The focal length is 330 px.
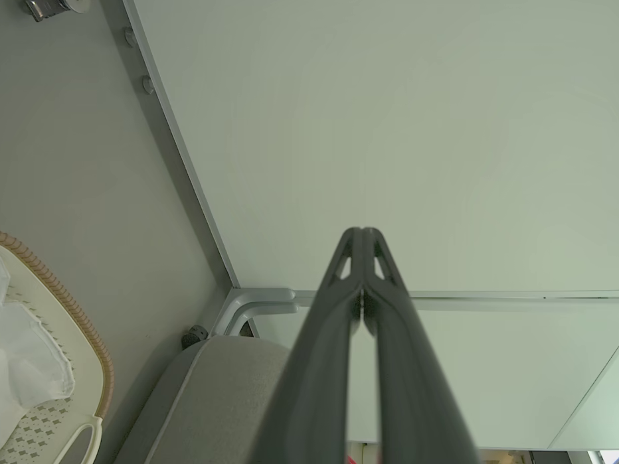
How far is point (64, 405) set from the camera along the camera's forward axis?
44.2 cm

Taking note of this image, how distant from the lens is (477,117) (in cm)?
55.4

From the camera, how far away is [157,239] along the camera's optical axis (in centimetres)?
76.4

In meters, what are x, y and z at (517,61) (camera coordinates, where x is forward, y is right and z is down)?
(0.484, 0.343, -0.284)

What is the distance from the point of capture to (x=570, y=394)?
39.75 inches

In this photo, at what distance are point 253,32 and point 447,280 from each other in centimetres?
70.6

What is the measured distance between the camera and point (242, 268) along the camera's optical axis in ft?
3.043

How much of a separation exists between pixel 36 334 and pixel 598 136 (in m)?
0.909

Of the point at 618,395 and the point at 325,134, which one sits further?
the point at 618,395

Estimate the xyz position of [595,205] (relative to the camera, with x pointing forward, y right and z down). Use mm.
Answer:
(600, 597, -54)

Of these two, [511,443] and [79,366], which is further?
[511,443]

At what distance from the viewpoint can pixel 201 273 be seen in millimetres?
930

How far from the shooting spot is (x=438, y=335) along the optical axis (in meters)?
0.941

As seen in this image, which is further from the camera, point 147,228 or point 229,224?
point 229,224

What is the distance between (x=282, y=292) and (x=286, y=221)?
0.824 ft

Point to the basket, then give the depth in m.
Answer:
(59,304), 0.394 m

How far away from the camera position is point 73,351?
0.436 metres

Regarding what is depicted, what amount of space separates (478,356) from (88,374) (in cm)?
97.8
